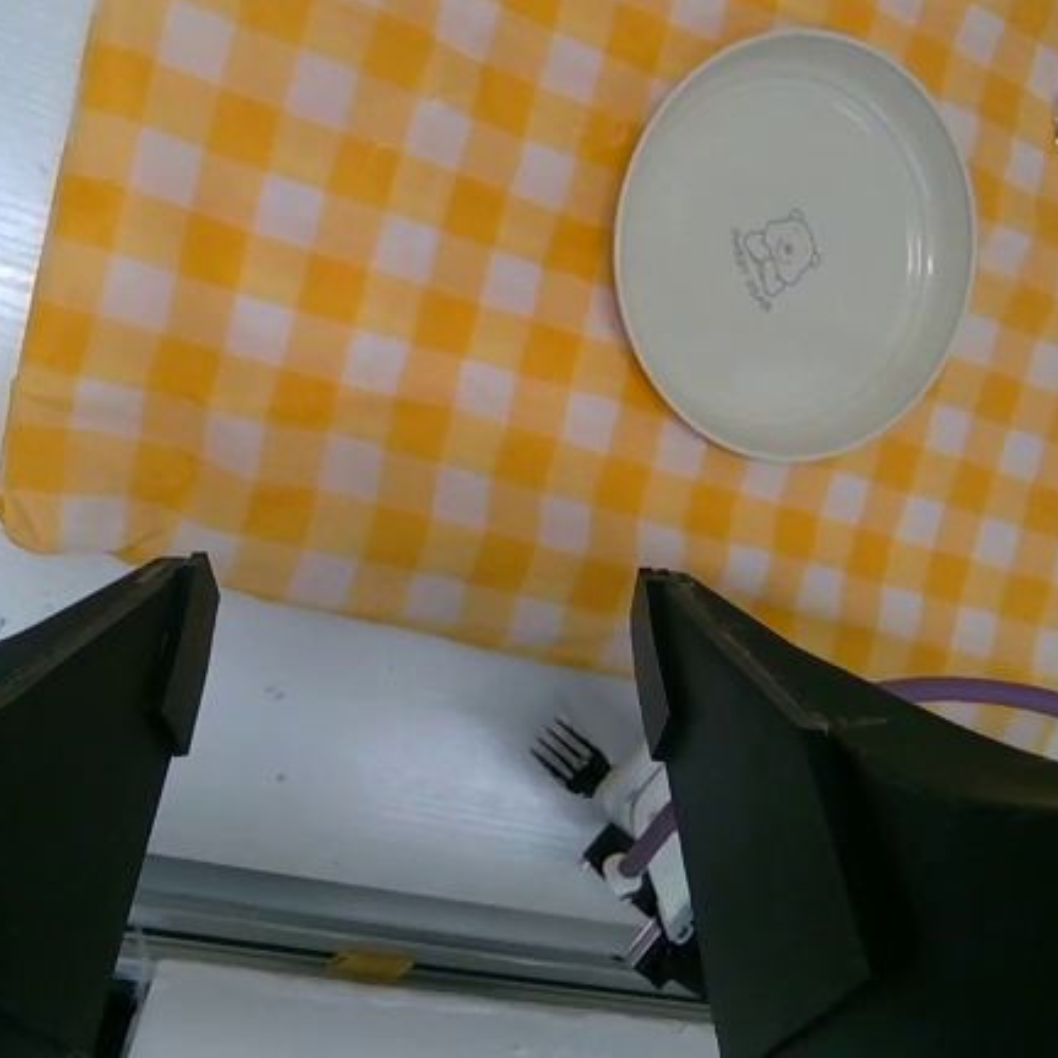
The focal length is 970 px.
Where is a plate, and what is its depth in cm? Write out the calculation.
Position in the image: (794, 231)
Edge pixels: (794, 30), (794, 459)
Size in pixels = 459 − 30 = 429 px
Real size ≈ 19.9 cm
Depth = focal length × real size ÷ size in pixels = 970 × 19.9 ÷ 429 = 45.0 cm
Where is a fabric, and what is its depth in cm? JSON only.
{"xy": [326, 358], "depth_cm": 41.3}
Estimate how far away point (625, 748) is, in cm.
48.5
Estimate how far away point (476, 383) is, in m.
0.431
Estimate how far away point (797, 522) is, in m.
0.490
